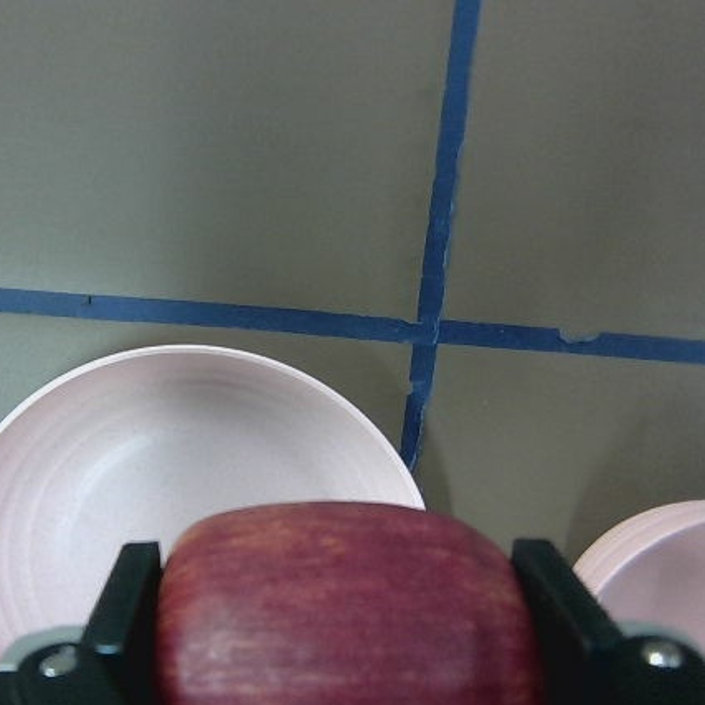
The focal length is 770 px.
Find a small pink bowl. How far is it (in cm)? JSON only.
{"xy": [692, 568], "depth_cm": 32.4}
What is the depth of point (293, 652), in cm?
12.0
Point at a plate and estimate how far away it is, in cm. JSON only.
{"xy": [151, 441], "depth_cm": 31.6}
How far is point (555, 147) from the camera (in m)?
0.298
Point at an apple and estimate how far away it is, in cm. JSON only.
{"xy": [349, 644], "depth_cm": 12.1}
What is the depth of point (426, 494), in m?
0.326
